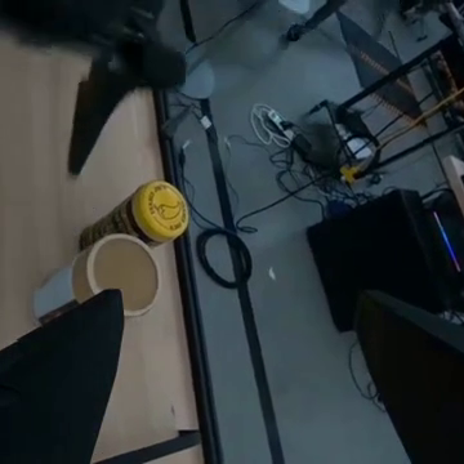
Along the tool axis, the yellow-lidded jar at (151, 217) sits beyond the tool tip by 21.3 cm.
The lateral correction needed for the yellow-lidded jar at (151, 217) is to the left.
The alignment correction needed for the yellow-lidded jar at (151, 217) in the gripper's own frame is 4.8 cm to the left and 4.7 cm down.
